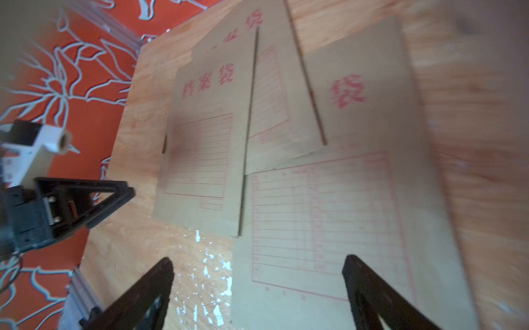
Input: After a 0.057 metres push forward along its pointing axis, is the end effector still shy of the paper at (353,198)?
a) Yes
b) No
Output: a
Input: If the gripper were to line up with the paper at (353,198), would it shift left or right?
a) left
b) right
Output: b
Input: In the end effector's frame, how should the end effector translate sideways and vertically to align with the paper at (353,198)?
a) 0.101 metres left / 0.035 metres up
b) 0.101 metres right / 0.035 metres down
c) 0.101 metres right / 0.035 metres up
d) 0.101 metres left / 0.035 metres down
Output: b
